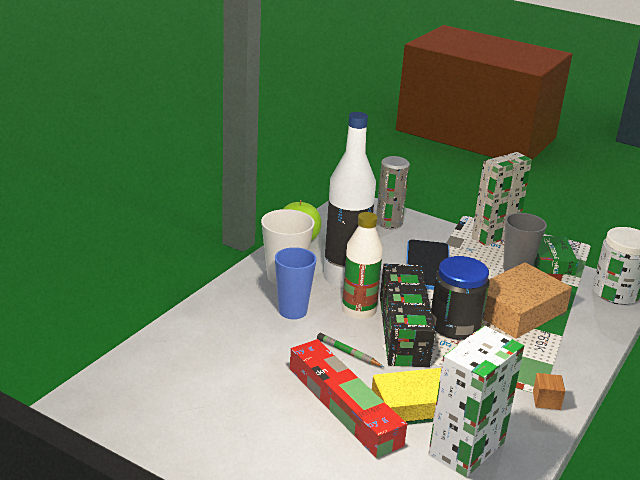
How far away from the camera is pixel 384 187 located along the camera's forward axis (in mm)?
1716

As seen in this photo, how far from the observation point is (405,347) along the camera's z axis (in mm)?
1361

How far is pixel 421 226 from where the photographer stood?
1.77 meters

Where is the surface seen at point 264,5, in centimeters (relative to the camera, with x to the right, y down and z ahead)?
(-33.9, -143.0, 556.0)

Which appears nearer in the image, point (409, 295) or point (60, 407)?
point (60, 407)

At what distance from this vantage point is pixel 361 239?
4.673ft

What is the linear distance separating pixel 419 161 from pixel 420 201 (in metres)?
0.36

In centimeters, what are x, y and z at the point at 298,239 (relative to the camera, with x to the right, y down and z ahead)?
(-3.5, -0.1, 150.3)

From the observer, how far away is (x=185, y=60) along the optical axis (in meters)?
4.59

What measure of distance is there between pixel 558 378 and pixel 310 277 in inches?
15.94

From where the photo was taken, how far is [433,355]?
4.617ft

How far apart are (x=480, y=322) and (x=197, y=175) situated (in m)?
2.16

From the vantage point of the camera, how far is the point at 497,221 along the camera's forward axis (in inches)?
67.13

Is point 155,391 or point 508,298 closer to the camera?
point 155,391

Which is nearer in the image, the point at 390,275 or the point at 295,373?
the point at 295,373

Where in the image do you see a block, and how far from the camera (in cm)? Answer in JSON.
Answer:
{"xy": [548, 391], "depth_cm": 129.5}

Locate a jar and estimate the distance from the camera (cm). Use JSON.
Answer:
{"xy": [619, 267], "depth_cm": 153.0}

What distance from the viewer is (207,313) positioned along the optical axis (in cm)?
147.3

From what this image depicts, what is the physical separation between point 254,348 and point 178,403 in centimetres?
16.8
